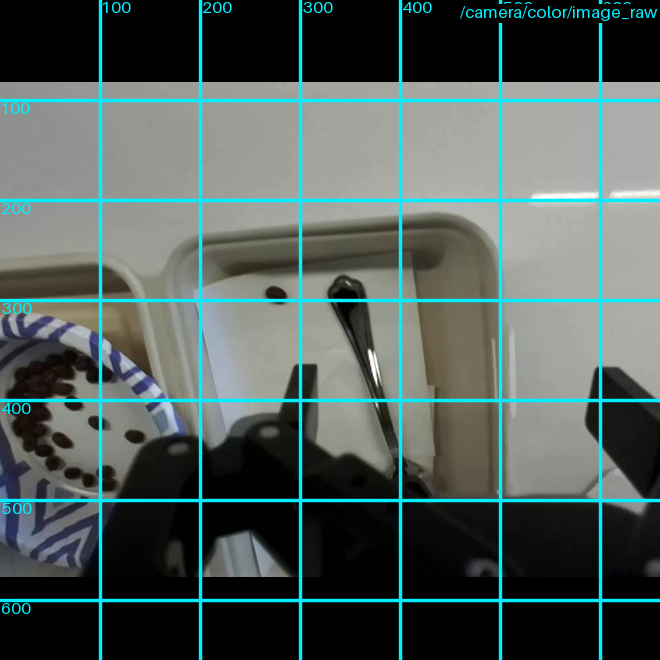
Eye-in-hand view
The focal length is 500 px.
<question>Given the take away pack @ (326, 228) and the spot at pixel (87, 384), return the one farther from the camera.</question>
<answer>spot at pixel (87, 384)</answer>
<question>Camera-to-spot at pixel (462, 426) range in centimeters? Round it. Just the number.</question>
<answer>28</answer>
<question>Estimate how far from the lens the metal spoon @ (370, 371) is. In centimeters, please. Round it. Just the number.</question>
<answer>29</answer>
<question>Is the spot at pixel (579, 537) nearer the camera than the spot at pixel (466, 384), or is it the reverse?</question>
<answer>spot at pixel (579, 537)</answer>
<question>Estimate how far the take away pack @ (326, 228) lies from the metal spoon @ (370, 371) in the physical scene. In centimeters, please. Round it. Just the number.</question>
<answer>9</answer>
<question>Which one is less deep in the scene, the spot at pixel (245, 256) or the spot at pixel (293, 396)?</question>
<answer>spot at pixel (293, 396)</answer>
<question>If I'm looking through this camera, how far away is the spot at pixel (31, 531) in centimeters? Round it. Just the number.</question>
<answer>31</answer>
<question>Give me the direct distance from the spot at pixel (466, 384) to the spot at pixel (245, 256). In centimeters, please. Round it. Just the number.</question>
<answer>13</answer>
